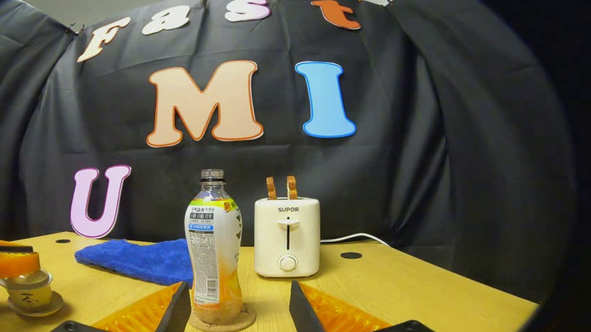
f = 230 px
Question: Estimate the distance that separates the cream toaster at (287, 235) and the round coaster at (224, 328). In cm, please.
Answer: 23.1 cm.

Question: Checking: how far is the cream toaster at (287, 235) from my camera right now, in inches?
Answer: 16.1 in.

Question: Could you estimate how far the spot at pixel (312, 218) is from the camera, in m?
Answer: 0.418 m.

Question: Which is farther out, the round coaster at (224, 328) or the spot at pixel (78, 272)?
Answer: The spot at pixel (78, 272).

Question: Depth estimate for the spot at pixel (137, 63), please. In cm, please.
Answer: 65.9 cm.

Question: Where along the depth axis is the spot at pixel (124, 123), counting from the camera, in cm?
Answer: 63.8 cm.

